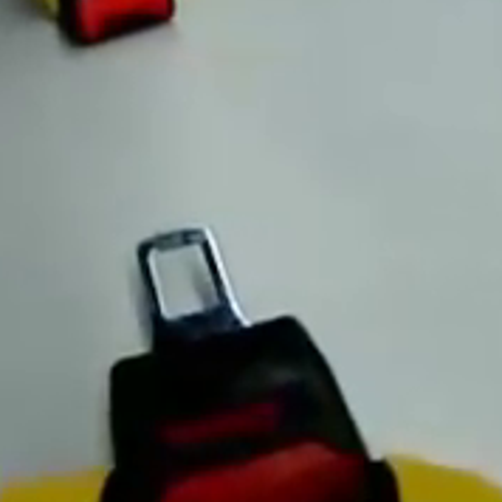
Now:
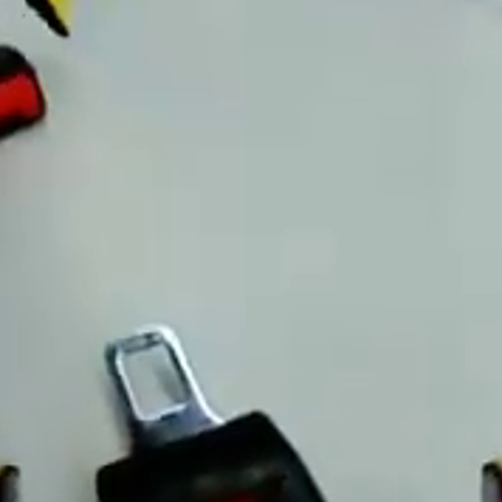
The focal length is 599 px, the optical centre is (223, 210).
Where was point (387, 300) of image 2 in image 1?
[494, 238]
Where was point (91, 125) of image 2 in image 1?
[209, 36]
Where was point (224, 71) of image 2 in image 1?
out of view
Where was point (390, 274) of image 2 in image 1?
[500, 214]
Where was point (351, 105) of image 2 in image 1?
[477, 45]
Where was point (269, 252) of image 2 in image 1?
[380, 173]
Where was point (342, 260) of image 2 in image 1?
[453, 192]
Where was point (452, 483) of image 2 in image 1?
out of view
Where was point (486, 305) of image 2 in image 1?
out of view
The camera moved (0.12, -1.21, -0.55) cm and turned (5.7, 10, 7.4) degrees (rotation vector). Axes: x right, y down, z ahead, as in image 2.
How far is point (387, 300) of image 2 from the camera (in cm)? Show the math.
Same point in image 1: (494, 238)
Lens distortion: too large to triangulate
Estimated depth ≈ 19.4 cm
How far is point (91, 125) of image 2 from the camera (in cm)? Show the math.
Same point in image 1: (209, 36)
Lens distortion: too large to triangulate
Estimated depth ≈ 28.5 cm
